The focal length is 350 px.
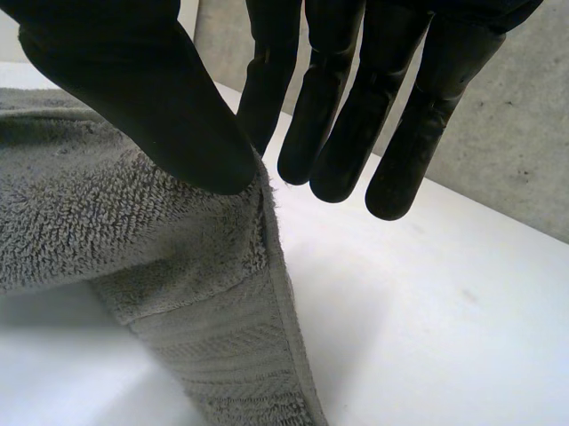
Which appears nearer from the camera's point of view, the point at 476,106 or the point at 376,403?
the point at 376,403

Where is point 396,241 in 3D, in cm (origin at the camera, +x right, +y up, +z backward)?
(12.6, -3.5, -38.5)

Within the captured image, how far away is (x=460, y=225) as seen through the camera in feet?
1.591

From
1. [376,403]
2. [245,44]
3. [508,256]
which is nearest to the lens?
[376,403]

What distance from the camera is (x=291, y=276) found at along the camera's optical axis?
0.285 meters

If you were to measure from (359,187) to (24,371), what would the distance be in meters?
0.424

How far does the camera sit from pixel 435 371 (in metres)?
0.237

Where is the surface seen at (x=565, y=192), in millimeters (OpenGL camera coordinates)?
(452, 29, -551)

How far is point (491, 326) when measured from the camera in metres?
0.298

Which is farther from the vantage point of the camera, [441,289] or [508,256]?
[508,256]

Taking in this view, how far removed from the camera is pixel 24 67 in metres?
0.552

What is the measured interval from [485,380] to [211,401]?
0.192 meters

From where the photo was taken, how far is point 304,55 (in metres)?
0.730

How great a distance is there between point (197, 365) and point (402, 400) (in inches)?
4.95

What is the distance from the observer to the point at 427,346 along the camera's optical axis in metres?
0.256

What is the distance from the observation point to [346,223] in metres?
0.391

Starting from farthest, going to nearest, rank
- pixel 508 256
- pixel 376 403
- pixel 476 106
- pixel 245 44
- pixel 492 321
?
1. pixel 245 44
2. pixel 476 106
3. pixel 508 256
4. pixel 492 321
5. pixel 376 403

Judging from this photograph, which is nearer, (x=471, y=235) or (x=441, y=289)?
(x=441, y=289)

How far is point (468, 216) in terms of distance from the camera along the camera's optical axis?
1.766 feet

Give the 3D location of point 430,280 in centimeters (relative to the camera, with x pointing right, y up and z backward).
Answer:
(14.3, -6.8, -33.4)

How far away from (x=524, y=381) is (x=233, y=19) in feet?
2.761

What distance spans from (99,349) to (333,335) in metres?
0.146

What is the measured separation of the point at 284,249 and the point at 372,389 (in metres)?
0.136
